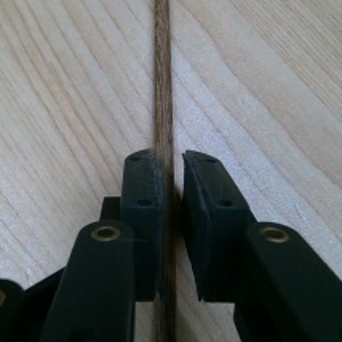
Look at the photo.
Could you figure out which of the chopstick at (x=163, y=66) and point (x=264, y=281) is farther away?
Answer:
chopstick at (x=163, y=66)
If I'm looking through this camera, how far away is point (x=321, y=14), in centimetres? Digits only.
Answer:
14.4
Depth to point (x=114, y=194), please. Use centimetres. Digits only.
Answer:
11.2
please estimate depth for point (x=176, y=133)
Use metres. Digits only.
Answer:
0.121
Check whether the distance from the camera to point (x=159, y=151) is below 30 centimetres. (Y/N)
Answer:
Y
